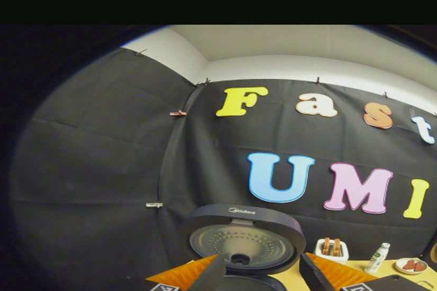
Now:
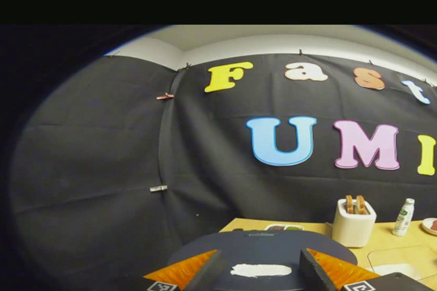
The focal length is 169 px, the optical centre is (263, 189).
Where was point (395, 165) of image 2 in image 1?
[382, 209]
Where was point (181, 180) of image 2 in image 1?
[176, 200]
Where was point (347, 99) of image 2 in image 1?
[350, 138]
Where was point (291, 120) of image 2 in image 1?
[290, 159]
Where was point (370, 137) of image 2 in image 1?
[362, 182]
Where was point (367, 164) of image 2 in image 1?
[354, 207]
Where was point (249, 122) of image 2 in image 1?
[250, 156]
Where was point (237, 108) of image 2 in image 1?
[243, 139]
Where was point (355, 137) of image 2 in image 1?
[349, 180]
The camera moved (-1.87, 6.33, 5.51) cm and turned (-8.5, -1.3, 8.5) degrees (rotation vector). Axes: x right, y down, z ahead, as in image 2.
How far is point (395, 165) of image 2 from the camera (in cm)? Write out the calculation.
Same point in image 1: (382, 209)
Lens distortion: too large to triangulate
Depth by eye ≈ 66.6 cm
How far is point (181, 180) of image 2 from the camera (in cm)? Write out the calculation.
Same point in image 1: (176, 200)
Lens distortion: too large to triangulate
Depth by eye ≈ 91.4 cm
